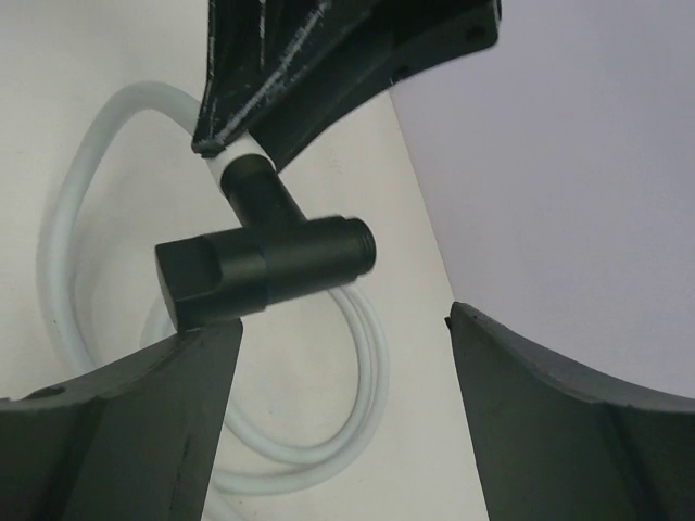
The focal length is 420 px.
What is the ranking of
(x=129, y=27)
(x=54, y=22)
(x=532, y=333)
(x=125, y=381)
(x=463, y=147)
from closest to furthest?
(x=125, y=381) → (x=54, y=22) → (x=129, y=27) → (x=532, y=333) → (x=463, y=147)

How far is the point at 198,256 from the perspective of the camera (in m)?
0.117

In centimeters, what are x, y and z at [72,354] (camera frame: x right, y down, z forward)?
(-19.7, 6.3, 29.9)

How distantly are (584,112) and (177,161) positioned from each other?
1.836ft

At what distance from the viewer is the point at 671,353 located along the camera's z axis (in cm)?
50.4

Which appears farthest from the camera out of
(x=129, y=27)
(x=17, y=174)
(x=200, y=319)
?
(x=129, y=27)

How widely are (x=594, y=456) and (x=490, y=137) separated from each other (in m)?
0.727

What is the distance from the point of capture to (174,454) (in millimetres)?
95

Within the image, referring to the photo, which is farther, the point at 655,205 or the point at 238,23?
the point at 655,205

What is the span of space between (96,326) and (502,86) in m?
0.692

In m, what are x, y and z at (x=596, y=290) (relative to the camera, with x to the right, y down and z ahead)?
(0.337, 0.033, 0.571)

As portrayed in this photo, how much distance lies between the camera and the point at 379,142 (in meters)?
0.777

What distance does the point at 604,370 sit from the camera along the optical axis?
0.552 meters

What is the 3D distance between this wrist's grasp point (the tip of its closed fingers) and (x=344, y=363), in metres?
0.348

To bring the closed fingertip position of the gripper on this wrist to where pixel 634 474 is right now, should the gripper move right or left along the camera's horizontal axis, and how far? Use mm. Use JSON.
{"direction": "right", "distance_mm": 40}

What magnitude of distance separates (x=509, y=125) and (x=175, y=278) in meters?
0.699

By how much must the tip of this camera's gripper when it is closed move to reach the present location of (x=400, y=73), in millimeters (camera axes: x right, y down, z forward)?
(23, -100, 31)

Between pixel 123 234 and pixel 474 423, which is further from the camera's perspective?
pixel 123 234

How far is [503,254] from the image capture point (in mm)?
674

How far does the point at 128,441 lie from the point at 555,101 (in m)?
0.727

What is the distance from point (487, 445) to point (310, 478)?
309 millimetres

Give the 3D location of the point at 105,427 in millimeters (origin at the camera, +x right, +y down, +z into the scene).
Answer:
(-40, 26, 68)

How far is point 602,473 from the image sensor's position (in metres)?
0.062

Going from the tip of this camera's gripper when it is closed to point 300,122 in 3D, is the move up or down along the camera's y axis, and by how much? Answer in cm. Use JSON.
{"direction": "up", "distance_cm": 7.6}

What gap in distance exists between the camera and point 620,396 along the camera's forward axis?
71mm

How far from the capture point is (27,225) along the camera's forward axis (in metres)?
0.314

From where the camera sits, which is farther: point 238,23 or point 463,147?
point 463,147
